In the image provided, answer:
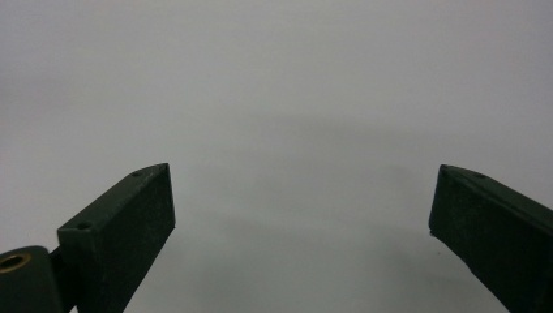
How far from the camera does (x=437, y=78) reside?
170 millimetres

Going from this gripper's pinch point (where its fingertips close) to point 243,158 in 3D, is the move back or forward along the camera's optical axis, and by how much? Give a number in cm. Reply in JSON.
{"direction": "forward", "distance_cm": 2.9}

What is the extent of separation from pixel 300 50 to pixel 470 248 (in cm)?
15.8

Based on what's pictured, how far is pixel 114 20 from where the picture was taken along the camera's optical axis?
23.5 cm

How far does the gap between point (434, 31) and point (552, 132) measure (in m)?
0.099

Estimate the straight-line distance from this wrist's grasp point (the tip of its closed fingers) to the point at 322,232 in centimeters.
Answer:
2.8

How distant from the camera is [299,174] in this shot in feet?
0.441

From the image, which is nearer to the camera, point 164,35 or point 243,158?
point 243,158

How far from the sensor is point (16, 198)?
0.437 ft

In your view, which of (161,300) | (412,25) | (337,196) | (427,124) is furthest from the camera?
(412,25)

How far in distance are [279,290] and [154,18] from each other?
231 mm

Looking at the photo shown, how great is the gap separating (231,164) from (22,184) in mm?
103

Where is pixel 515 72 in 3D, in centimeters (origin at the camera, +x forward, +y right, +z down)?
(16.9, 14.4, -5.0)

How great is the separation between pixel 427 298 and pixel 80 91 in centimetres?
21.6

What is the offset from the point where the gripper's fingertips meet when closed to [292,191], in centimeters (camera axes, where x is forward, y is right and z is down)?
(1.7, -0.1, 0.9)

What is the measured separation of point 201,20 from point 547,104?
23.4 centimetres

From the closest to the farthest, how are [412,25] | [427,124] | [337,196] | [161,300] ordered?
[161,300] < [337,196] < [427,124] < [412,25]

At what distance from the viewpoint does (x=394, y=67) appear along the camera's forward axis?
17.8 centimetres

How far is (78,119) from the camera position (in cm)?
16.4

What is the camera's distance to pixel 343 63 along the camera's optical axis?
18.3 centimetres

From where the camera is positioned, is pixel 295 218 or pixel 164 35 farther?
pixel 164 35

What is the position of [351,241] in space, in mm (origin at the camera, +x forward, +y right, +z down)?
(115, 31, 35)

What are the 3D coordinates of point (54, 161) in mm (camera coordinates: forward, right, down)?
(146, -115, 3)

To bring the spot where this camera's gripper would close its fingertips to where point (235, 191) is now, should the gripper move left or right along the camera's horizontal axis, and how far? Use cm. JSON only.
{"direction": "left", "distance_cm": 2.7}

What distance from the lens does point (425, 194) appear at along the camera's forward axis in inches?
4.93

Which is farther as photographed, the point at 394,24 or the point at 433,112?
the point at 394,24

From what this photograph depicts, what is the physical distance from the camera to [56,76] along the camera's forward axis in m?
0.191
